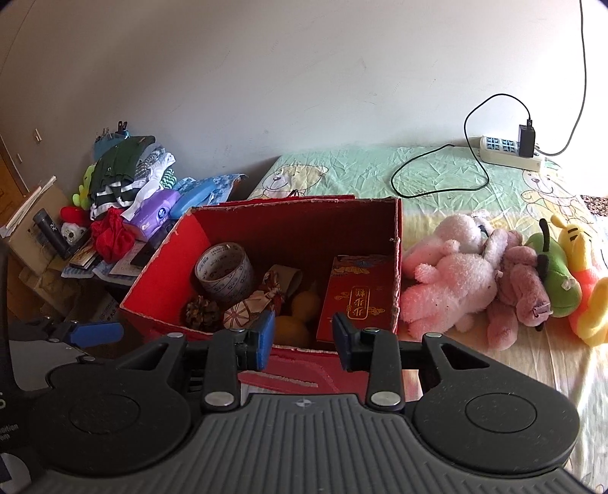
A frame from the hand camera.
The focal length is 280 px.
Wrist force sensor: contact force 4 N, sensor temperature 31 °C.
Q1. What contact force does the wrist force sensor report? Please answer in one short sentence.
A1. The reported contact force is 4 N.

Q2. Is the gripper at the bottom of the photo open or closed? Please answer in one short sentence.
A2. The gripper is open.

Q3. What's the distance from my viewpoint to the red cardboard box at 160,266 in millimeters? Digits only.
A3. 331

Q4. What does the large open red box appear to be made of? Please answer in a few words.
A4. Cardboard

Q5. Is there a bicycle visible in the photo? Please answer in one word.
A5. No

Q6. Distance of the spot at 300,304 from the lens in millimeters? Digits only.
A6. 335

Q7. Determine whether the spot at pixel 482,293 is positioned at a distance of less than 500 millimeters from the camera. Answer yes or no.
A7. yes

